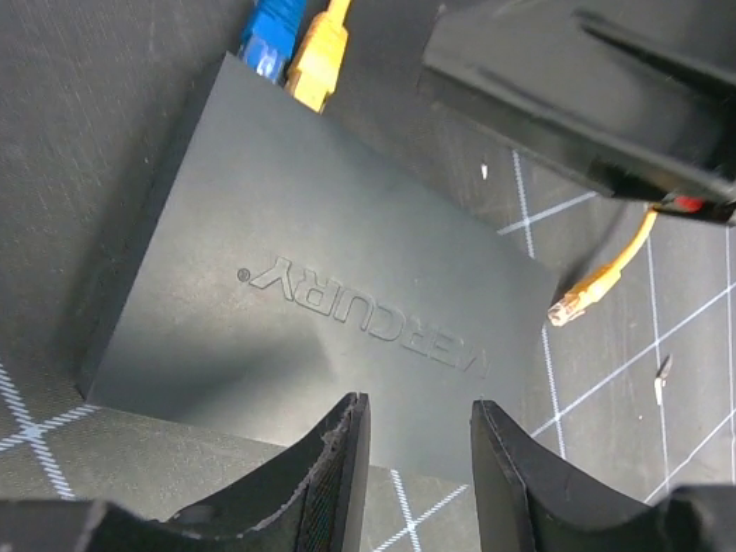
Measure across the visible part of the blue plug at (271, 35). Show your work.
Physical span ≈ 1.4 cm
Edge pixels: (245, 28), (295, 42)
Span in pixels = √((295 - 245)² + (42 - 28)²) = 52 px
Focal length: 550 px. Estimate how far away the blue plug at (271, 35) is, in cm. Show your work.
Depth = focal length × physical span / span in pixels = 550 × 1.4 / 52 = 14.8 cm
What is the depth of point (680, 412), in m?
0.39
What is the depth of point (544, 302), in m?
0.24
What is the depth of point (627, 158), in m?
0.13
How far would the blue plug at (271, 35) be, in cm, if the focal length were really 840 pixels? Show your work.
Depth = focal length × physical span / span in pixels = 840 × 1.4 / 52 = 22.6 cm
